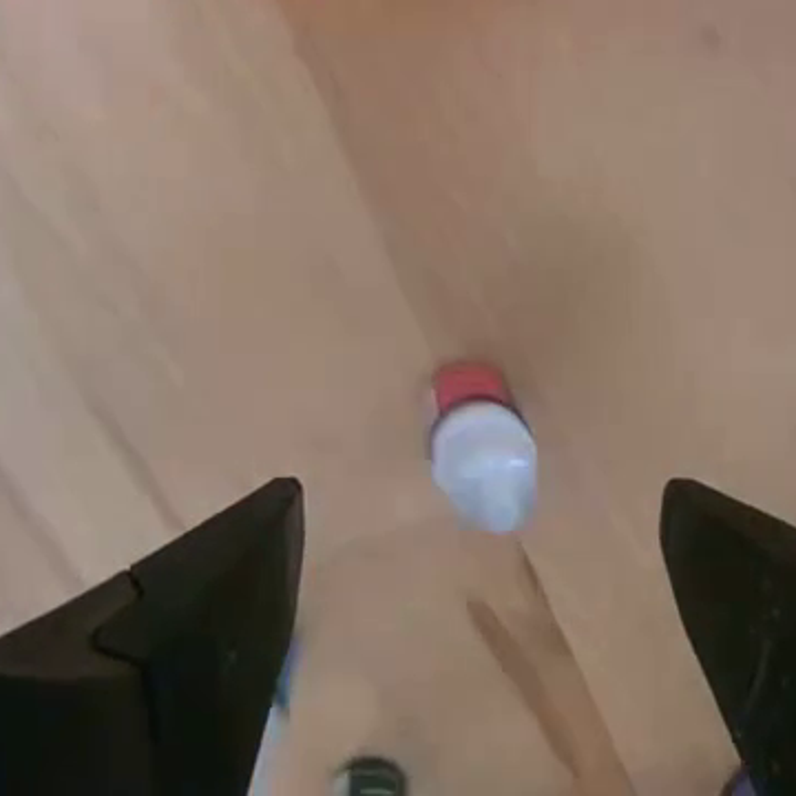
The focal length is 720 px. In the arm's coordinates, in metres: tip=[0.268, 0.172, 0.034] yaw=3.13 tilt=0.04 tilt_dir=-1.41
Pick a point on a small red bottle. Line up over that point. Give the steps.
Small red bottle: at (478, 449)
Where the gripper would land: (496, 501)
Gap right in the image ≈ -0.002 m
Gap up in the image ≈ 0.008 m
Image right, in the arm's axes = (cos(yaw), sin(yaw)) = (cos(3.13), sin(3.13)) = (-1.000, 0.012)
Image up, in the arm's axes = (-sin(yaw), cos(yaw)) = (-0.012, -1.000)
Move = gap right × image right + gap up × image up = -0.002 × (-1.000, 0.012) + 0.008 × (-0.012, -1.000) = (0.002, -0.008) m
Goal = tip + move = (0.268, 0.172) + (0.002, -0.008) = (0.270, 0.164) m
Distance to move = √(0.002² + (-0.008)²) = 0.008 m
Lined up before the move (within 0.02 m)? 0.008 < 0.02, so yes
